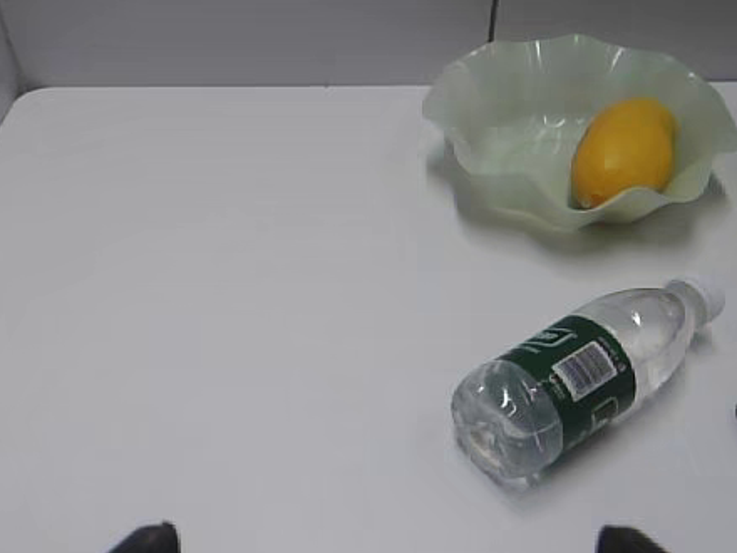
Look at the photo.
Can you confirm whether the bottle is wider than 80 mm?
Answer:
No
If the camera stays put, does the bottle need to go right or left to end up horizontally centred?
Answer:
left
